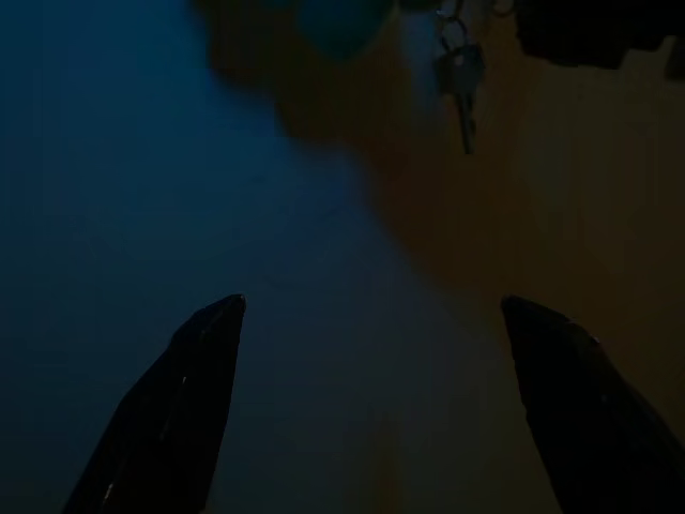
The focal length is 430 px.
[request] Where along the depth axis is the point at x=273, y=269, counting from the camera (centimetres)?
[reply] approx. 19.4 centimetres
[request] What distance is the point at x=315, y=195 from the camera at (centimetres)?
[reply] approx. 19.8 centimetres
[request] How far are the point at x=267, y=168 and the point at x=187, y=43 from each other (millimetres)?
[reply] approx. 56 millimetres
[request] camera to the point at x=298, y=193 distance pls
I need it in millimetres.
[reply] approx. 195 millimetres
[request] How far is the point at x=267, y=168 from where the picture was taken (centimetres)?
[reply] approx. 18.6 centimetres
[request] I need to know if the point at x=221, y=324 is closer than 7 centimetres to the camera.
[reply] no
